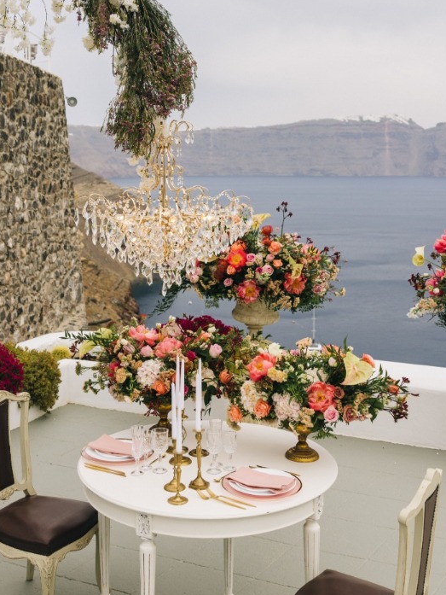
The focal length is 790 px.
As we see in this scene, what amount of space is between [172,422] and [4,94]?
8296 mm

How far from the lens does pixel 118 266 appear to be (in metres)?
26.3

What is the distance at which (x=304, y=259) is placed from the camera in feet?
20.2

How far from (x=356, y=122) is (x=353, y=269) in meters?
28.0

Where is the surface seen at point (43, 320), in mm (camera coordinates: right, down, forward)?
(-2860, 360, 12612)

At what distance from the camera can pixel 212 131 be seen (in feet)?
191

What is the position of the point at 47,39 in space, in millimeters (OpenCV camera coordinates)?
(-962, -1410, 4234)

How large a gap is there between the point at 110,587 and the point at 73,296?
9.88 m

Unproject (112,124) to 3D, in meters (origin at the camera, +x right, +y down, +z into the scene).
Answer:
(-0.82, -1.28, 5.78)

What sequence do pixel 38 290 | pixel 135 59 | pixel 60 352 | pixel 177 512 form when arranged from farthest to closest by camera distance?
pixel 38 290 > pixel 60 352 > pixel 135 59 > pixel 177 512

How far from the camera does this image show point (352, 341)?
41.9 meters

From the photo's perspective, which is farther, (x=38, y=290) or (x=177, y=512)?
(x=38, y=290)

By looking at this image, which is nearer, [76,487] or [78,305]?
[76,487]

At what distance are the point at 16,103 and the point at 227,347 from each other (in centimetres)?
827

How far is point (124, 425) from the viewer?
24.5ft

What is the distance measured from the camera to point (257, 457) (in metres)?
4.18

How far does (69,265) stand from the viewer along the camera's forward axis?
13899 mm

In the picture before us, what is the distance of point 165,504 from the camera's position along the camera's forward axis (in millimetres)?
3582

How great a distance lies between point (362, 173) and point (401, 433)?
7346cm

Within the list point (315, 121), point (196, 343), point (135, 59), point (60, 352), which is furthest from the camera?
point (315, 121)

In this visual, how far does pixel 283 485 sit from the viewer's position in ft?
12.1

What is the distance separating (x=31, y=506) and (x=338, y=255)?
9.90 ft

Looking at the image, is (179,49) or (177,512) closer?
(177,512)
